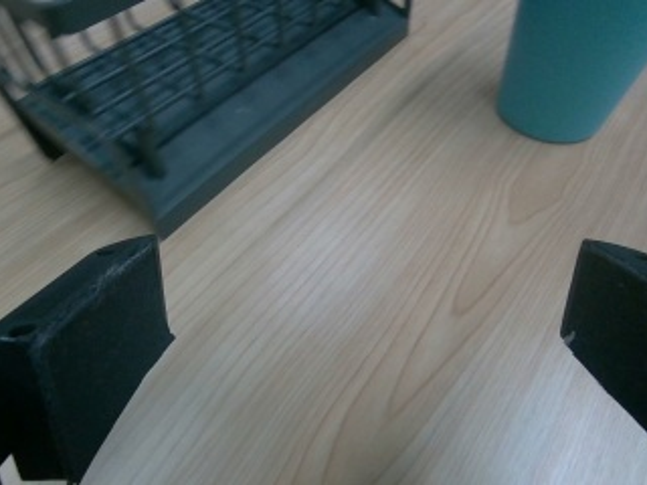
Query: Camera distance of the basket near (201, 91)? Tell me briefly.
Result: Approximately 8.8 inches.
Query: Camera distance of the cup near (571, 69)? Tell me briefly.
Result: Approximately 8.0 inches.
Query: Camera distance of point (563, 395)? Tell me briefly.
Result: Approximately 6.2 inches.
